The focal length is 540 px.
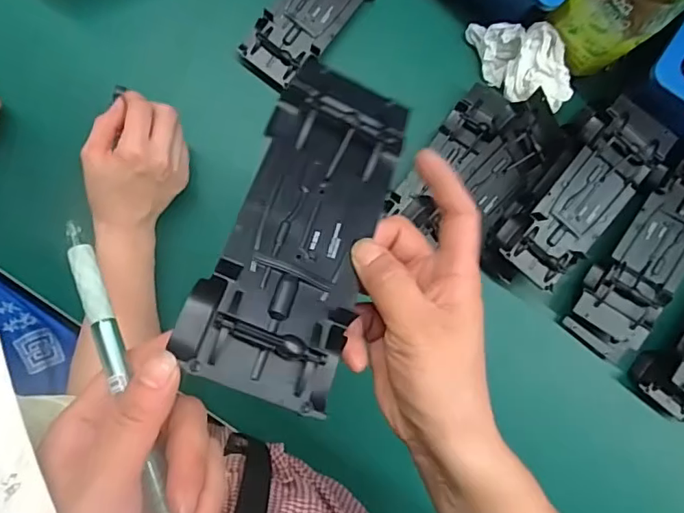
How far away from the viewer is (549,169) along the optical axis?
1.751 ft

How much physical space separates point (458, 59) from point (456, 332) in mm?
410

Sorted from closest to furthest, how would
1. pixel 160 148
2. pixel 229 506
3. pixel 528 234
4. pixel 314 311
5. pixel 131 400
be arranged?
pixel 131 400 → pixel 314 311 → pixel 229 506 → pixel 160 148 → pixel 528 234

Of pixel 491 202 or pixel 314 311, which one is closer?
pixel 314 311

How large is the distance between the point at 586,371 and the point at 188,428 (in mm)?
487

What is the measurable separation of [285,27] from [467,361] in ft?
1.352

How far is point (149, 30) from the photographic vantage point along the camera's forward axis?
1.796ft

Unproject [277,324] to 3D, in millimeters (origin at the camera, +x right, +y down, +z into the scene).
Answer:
(-29, 31, 247)

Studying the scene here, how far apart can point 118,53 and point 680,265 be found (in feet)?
1.984

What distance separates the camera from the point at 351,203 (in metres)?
0.287

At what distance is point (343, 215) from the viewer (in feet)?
0.923

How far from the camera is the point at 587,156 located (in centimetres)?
50.6

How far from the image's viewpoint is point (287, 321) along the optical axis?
0.249m

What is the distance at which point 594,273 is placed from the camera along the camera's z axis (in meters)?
0.553

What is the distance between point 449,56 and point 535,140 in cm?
14.2

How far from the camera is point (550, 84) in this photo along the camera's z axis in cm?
52.0

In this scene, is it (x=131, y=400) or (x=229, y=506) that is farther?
(x=229, y=506)

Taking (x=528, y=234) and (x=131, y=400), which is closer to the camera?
(x=131, y=400)

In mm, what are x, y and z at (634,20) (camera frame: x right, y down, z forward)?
(242, -195, 443)

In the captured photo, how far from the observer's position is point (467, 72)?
1.883 ft

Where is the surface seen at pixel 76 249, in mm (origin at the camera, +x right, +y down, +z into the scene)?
(-122, -3, 246)

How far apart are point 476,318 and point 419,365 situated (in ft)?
0.121

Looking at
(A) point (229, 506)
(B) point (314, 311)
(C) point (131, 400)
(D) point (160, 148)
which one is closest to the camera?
(C) point (131, 400)
